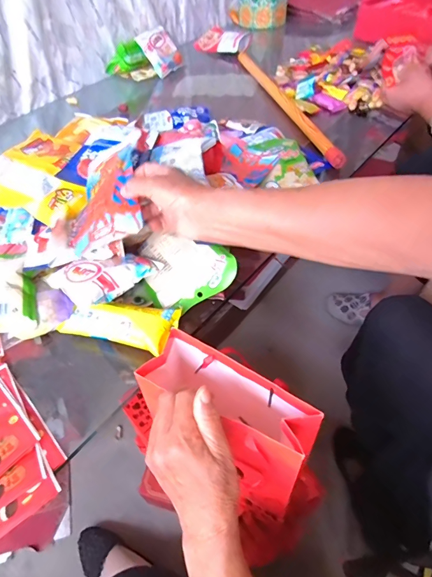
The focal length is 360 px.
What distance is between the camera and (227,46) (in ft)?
3.790

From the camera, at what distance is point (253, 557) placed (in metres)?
0.502

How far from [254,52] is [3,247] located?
1309 millimetres

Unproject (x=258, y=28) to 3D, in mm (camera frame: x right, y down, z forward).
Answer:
(145, -899, 1308)

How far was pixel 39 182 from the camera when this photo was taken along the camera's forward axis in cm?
52.6

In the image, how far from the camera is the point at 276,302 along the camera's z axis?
40.53 inches

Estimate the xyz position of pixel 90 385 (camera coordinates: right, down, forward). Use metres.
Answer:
(-0.308, 0.237, 0.861)

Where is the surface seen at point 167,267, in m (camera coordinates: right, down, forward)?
(-0.067, -0.028, 0.494)

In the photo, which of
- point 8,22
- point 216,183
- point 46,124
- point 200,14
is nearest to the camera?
point 216,183

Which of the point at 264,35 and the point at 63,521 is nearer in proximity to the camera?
the point at 63,521

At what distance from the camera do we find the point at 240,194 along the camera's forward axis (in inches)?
13.86

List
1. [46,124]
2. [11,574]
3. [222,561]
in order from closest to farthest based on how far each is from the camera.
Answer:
[222,561]
[11,574]
[46,124]

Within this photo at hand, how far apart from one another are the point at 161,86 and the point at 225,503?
1.134 metres

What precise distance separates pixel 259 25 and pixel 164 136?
0.971 meters

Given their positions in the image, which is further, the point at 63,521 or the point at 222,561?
the point at 63,521

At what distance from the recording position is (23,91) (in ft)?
3.009

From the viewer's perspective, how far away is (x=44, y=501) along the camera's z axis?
341 mm

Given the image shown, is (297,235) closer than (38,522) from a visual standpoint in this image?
Yes

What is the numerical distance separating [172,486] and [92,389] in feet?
2.063

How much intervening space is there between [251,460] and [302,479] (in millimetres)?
251

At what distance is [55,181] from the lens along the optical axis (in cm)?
52.6

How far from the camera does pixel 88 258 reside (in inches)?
18.88

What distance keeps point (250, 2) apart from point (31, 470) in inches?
58.32
